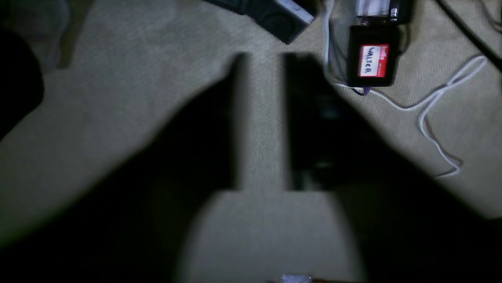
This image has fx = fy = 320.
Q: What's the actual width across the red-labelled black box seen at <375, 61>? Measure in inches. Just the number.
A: 3.9
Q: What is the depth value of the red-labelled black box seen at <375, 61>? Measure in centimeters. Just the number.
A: 63.0
